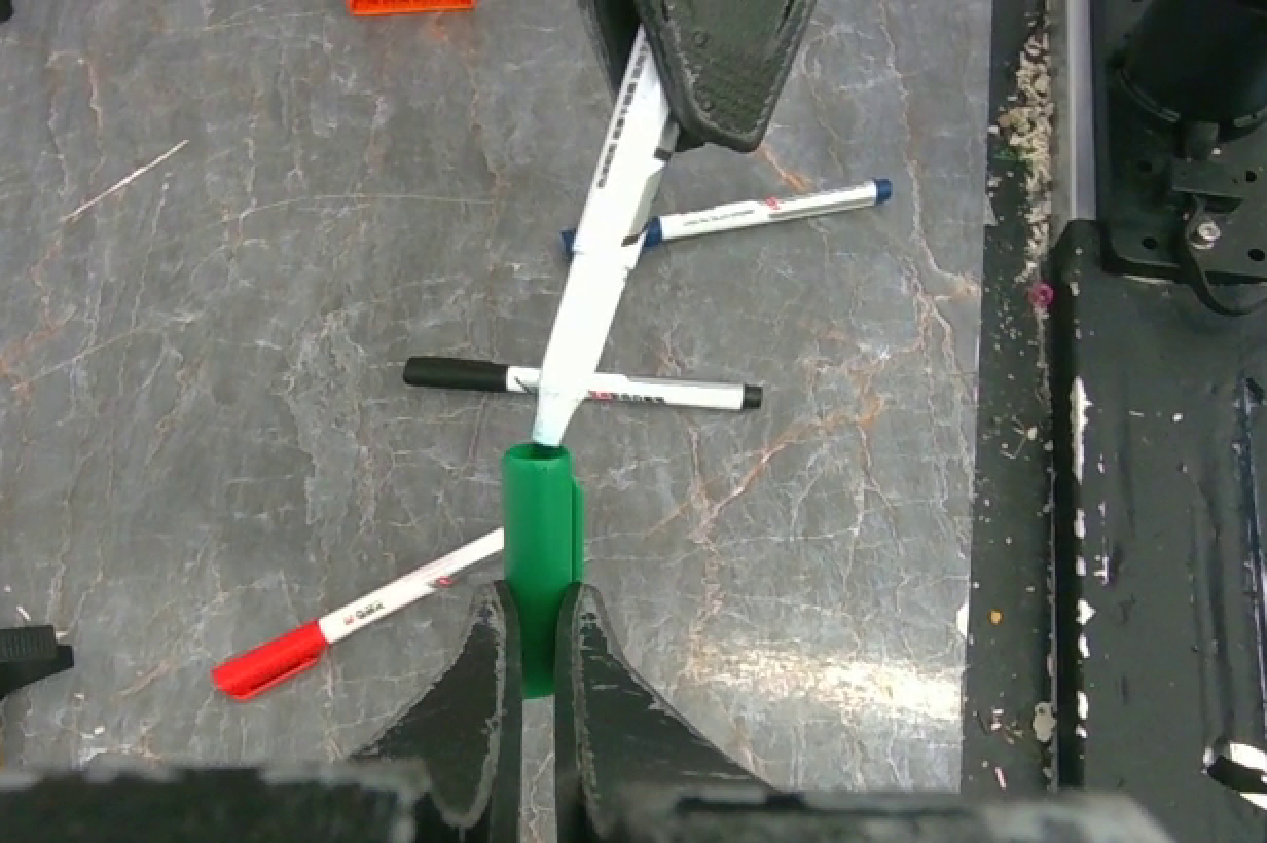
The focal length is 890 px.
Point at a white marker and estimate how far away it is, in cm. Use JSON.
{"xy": [642, 128], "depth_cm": 12.7}
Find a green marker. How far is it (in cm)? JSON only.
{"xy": [539, 492], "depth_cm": 13.8}
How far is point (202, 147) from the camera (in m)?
0.423
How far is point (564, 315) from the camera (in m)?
0.135
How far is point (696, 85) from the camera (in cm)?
12.1
